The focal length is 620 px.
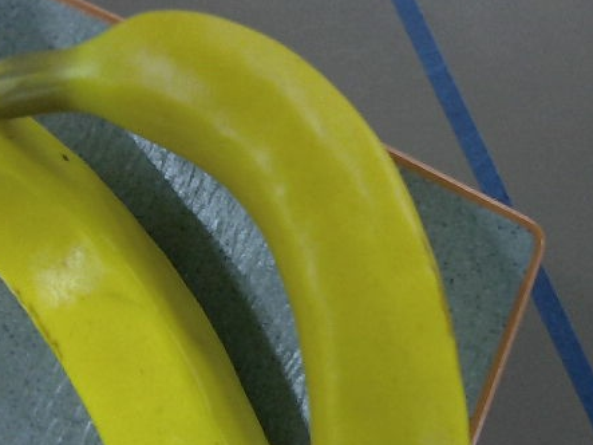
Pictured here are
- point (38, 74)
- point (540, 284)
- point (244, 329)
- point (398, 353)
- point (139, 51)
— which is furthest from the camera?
point (540, 284)

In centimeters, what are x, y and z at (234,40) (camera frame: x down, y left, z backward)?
(-3.8, 1.3, -13.4)

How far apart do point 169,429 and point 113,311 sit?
0.112 ft

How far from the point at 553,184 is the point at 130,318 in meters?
0.187

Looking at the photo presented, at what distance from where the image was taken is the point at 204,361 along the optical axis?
0.171 meters

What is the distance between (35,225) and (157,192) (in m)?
0.044

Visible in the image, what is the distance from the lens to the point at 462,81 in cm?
27.3

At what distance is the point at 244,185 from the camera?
0.428ft

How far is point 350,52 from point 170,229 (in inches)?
4.79

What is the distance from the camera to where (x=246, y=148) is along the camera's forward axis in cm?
12.7

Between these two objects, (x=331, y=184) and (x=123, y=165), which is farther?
(x=123, y=165)

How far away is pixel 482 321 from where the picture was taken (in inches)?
7.53

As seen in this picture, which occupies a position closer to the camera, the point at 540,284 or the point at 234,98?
the point at 234,98

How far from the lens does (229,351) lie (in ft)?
0.650

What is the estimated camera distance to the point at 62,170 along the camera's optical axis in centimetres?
17.6

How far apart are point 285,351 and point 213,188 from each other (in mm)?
57

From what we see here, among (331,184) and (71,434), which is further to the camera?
(71,434)

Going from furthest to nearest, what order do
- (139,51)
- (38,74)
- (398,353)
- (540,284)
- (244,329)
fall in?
(540,284)
(244,329)
(38,74)
(139,51)
(398,353)

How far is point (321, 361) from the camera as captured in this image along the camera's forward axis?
0.121 metres

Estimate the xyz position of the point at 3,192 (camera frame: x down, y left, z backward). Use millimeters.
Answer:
(-8, 76, -169)

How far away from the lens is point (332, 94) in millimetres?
131

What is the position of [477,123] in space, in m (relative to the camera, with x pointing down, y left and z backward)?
(-0.043, -0.079, -0.268)

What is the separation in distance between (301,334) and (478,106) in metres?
0.180
